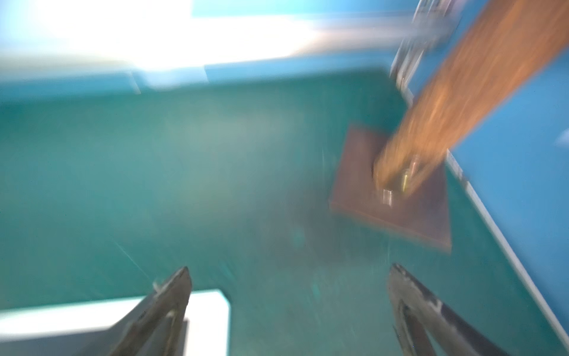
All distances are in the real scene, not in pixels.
Could you work out the distance between pixel (275, 136) and pixel (260, 221)? Answer in a sentence.
That's roughly 146 mm.
Pixel (449, 172) is how far from the camera? Tell me briefly.
About 304 mm.
Depth to pixel (247, 111), please. Tell me briefly.
Roughly 383 mm from the viewpoint.
If you measured from the camera, would pixel (209, 329) or pixel (260, 221) be closer? Answer in a sentence.
Pixel (209, 329) is closer to the camera.
At what distance from the camera does pixel (275, 136) appear? Tell me briefly.
Depth: 350 mm.
